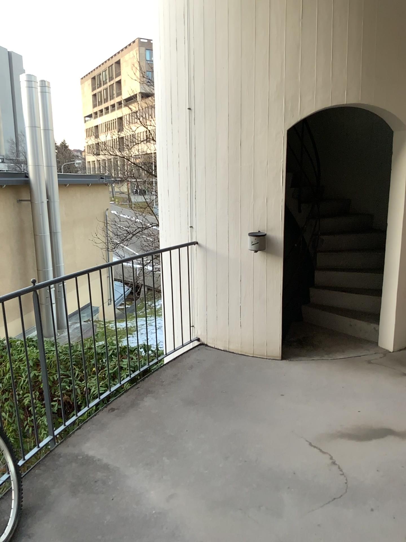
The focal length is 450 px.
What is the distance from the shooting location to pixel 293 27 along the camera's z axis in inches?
139

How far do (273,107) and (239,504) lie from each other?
288cm

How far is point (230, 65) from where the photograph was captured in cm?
374

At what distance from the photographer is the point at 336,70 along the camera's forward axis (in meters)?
3.56

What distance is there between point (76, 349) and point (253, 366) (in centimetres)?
160

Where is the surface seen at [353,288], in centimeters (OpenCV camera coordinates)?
(164, 25, 487)

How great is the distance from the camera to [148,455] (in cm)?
263

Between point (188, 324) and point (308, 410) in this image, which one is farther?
point (188, 324)

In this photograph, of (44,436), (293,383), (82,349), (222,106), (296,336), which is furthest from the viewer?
(296,336)

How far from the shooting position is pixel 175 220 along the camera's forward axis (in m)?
4.43

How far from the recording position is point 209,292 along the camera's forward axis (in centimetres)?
425

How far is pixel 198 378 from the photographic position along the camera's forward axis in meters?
3.65

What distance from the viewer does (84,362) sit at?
3092mm

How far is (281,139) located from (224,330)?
5.85 ft

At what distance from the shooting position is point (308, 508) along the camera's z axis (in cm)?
222

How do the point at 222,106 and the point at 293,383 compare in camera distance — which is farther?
the point at 222,106

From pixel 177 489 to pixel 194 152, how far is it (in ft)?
9.31

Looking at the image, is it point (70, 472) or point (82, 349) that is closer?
point (70, 472)

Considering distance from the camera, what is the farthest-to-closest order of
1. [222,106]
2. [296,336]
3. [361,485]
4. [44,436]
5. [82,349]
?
[296,336] > [222,106] > [82,349] > [44,436] > [361,485]

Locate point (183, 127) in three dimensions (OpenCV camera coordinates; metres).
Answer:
(-0.17, -1.29, 4.19)

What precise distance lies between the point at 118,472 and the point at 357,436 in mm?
1490

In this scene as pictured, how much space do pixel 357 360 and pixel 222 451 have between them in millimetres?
1851

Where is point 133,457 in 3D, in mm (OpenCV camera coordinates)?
(-402, 1121, 2617)
